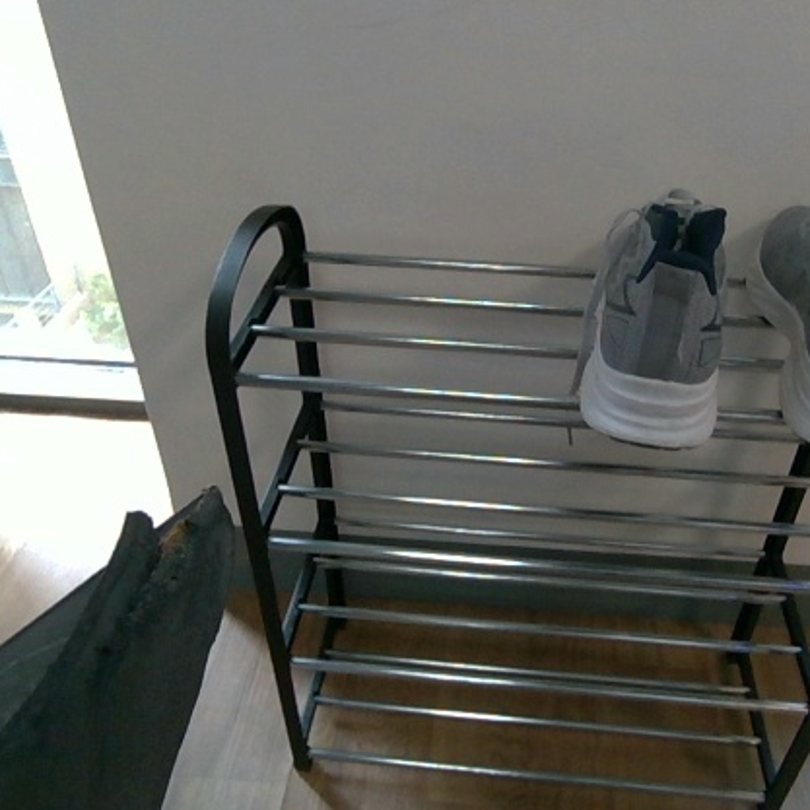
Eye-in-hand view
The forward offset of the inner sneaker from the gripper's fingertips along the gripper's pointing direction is 309 millimetres.
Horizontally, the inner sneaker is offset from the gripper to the right.
